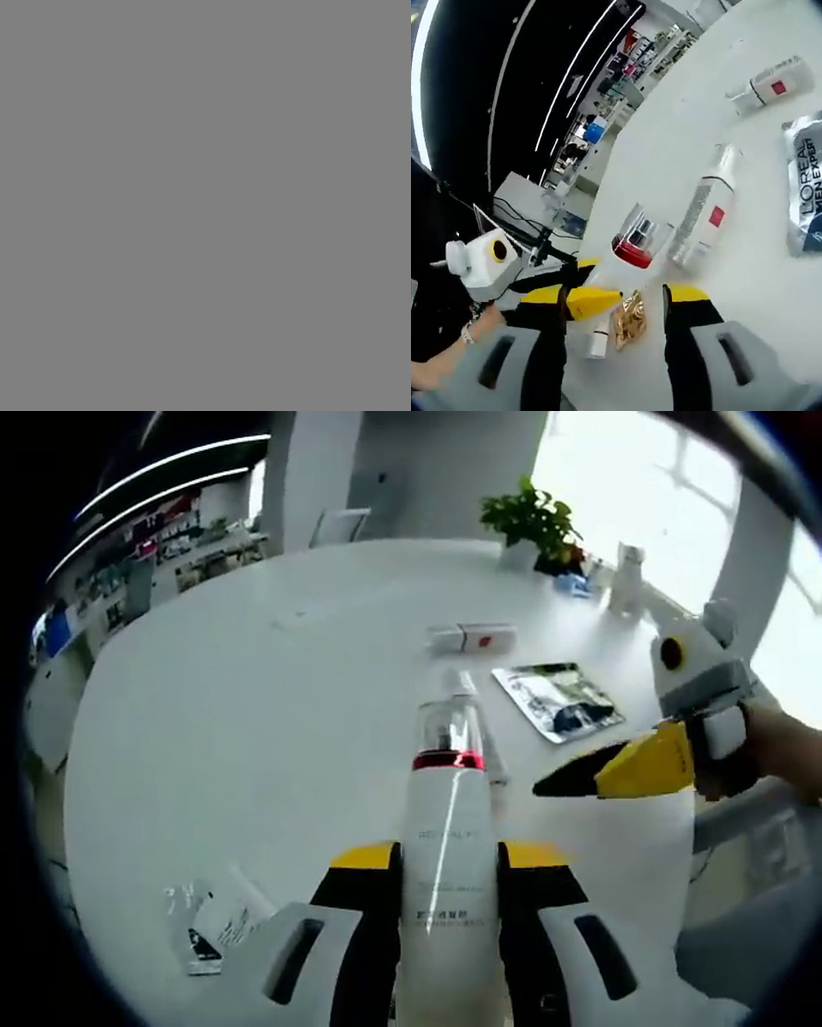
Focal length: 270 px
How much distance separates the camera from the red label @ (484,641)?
approximately 0.326 meters

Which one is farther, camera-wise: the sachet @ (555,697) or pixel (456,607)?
pixel (456,607)

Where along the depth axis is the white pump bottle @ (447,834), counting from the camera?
approximately 0.095 meters

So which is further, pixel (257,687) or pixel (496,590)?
pixel (496,590)

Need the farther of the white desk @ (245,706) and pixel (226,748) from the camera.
the white desk @ (245,706)

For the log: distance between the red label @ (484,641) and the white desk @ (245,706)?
approximately 0.283 meters

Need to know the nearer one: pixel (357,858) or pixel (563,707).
pixel (357,858)

